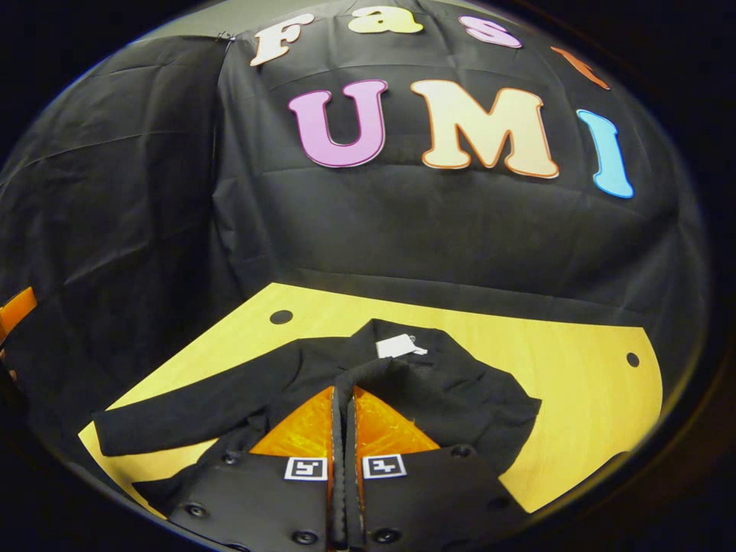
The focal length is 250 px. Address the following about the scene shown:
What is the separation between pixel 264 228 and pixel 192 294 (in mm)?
397

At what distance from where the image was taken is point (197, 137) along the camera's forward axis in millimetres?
649

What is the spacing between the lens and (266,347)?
0.437 meters

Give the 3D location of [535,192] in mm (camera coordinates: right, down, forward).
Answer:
(439, -254, 518)

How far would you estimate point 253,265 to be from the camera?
0.929 metres

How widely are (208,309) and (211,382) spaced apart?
26.27 inches

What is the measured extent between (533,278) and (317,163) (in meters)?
0.732

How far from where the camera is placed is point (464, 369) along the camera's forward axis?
0.362 meters

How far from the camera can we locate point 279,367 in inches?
14.84

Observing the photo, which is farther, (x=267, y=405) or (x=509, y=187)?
(x=509, y=187)

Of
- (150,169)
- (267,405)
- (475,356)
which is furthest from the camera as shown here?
(150,169)

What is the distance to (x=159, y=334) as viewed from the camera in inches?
25.03

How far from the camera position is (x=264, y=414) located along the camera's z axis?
10.94 inches

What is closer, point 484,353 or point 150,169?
point 484,353

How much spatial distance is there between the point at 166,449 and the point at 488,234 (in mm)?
857

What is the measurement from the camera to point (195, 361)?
0.374 meters

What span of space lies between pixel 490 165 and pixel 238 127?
810mm

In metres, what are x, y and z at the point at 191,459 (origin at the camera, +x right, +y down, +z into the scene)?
(-0.224, 0.268, 0.176)

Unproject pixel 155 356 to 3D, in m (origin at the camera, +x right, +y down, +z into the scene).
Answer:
(-0.749, 0.308, 0.611)

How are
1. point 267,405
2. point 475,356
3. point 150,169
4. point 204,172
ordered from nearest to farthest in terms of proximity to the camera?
point 267,405, point 475,356, point 150,169, point 204,172

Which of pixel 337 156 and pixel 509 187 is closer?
pixel 509 187

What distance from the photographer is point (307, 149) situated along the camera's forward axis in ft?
2.153

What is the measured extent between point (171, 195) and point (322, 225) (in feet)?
1.824
